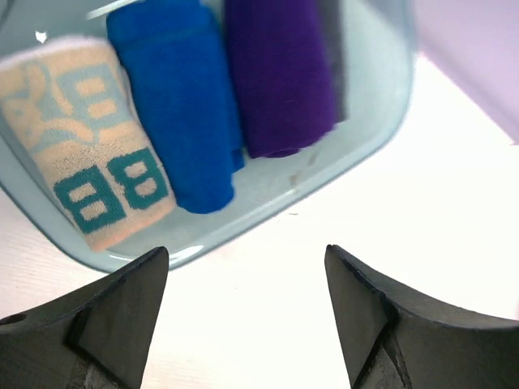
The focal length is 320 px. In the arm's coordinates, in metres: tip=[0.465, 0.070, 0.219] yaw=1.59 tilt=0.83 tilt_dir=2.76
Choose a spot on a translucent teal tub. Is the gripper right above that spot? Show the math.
Translucent teal tub: at (379, 32)
Spot straight below the gripper: (194, 213)
Error right in the picture ≈ 0.230 m
Error up in the picture ≈ 0.199 m
Picture right, in the arm's axes = (cos(yaw), sin(yaw)) = (cos(1.59), sin(1.59)) = (-0.019, 1.000)
Picture up, in the arm's axes = (-sin(yaw), cos(yaw)) = (-1.000, -0.019)
Move = error right × picture right + error up × picture up = 0.230 × (-0.019, 1.000) + 0.199 × (-1.000, -0.019) = (-0.203, 0.226) m
Goal = tip + move = (0.465, 0.070) + (-0.203, 0.226) = (0.262, 0.296) m
Length of the move = √((-0.203)² + 0.226²) = 0.304 m
Lined up (within 0.02 m)? 0.304 ≥ 0.02, so no
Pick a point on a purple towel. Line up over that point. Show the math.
Purple towel: at (278, 61)
Spot straight below the gripper: (194, 213)
Error right in the picture ≈ 0.069 m
Error up in the picture ≈ 0.127 m
Picture right, in the arm's axes = (cos(yaw), sin(yaw)) = (cos(1.59), sin(1.59)) = (-0.019, 1.000)
Picture up, in the arm's axes = (-sin(yaw), cos(yaw)) = (-1.000, -0.019)
Move = error right × picture right + error up × picture up = 0.069 × (-0.019, 1.000) + 0.127 × (-1.000, -0.019) = (-0.128, 0.067) m
Goal = tip + move = (0.465, 0.070) + (-0.128, 0.067) = (0.337, 0.137) m
Length of the move = √((-0.128)² + 0.067²) = 0.144 m
Lined up before moving (within 0.02 m)? 0.144 ≥ 0.02, so no
